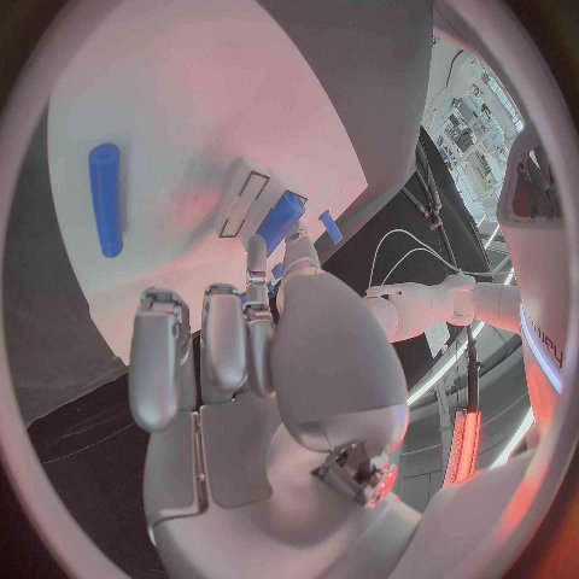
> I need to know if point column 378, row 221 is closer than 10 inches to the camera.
no
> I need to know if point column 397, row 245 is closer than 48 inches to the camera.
yes
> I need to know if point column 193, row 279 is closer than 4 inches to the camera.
no
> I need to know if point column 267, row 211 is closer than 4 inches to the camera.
no
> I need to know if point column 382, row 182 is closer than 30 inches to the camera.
yes
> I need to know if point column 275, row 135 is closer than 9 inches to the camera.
yes
